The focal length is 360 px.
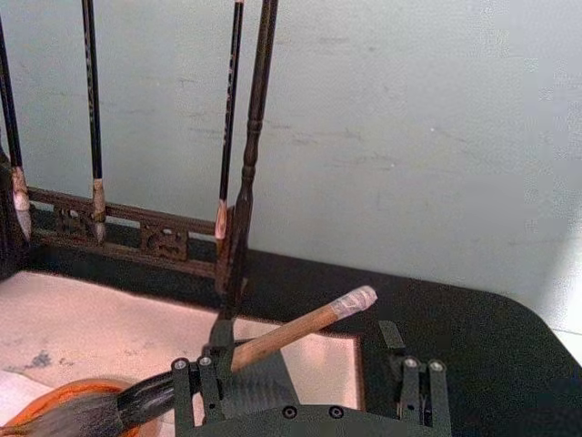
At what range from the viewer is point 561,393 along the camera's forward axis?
1.141ft

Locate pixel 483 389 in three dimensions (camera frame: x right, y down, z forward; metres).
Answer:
(0.186, 0.163, 0.340)

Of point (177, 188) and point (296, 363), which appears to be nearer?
point (296, 363)

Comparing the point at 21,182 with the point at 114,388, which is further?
the point at 21,182

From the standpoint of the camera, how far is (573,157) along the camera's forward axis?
1.403 ft

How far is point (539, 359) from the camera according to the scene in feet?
1.268

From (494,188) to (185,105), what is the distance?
0.411 meters

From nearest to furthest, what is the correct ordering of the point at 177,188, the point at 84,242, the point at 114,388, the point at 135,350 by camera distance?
the point at 114,388 → the point at 135,350 → the point at 84,242 → the point at 177,188

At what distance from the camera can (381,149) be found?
453 millimetres

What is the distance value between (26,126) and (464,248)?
0.635m

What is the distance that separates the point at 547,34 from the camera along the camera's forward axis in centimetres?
38.3

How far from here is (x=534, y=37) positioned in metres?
0.386

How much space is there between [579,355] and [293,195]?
1.475 ft

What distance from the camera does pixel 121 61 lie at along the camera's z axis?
1.480 ft

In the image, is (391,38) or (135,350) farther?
(391,38)

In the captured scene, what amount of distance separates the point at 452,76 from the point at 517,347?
12.48 inches

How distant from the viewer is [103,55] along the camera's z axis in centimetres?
45.1

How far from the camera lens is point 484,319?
439 millimetres

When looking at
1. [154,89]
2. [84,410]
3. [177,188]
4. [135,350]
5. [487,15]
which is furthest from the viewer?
[177,188]

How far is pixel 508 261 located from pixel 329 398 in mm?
340

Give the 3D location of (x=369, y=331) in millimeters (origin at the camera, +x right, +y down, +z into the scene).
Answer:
(88, 124, 391)

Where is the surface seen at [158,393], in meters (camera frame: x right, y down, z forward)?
(-0.082, 0.111, 0.225)

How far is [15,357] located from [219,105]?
0.339 meters
